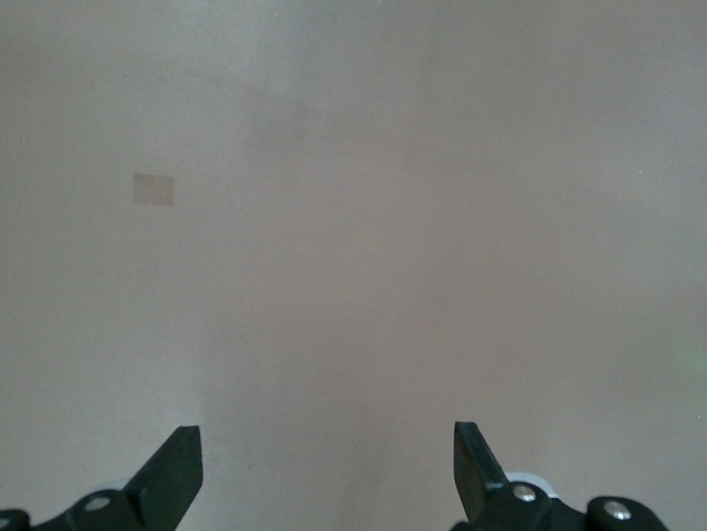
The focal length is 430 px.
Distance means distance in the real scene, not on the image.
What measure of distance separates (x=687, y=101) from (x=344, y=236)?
1.304 feet

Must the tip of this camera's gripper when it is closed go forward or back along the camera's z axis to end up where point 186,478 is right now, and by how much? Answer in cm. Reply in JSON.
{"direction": "back", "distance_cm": 2.8}

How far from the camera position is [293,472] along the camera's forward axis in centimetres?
39.1

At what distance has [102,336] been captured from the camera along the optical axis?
338 mm

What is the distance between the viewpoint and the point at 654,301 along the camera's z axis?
471mm

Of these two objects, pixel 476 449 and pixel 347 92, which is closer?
pixel 476 449

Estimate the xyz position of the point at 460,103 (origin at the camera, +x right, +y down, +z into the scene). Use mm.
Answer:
(94, -151, 387)

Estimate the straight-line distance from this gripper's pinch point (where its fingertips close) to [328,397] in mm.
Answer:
233

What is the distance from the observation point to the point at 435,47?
376 millimetres

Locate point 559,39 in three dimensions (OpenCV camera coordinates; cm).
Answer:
(19.3, -22.0, 40.4)

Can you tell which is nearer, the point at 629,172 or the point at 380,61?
the point at 380,61

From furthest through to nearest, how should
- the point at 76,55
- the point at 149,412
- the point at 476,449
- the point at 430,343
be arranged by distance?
the point at 430,343 > the point at 149,412 > the point at 76,55 > the point at 476,449

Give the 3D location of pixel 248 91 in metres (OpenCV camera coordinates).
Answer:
(-0.087, -0.144, 0.342)

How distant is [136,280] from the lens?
0.339 m

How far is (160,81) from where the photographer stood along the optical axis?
1.071 ft

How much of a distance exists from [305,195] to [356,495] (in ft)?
0.939

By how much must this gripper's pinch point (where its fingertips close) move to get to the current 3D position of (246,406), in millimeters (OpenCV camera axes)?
(-86, 57, 209)

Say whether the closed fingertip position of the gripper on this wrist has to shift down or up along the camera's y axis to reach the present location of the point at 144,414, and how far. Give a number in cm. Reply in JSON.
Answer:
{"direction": "down", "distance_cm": 5.7}

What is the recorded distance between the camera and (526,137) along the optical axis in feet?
1.338

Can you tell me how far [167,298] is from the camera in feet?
1.137

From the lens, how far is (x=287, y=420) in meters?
0.384

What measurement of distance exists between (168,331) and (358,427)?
0.627 feet

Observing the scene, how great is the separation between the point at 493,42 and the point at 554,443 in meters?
0.411

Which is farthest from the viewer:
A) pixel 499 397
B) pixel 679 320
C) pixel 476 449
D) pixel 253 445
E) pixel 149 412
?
pixel 679 320

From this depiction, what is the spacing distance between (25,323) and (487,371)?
1.320 ft

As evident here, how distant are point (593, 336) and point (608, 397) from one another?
76mm

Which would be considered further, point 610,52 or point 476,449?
point 610,52
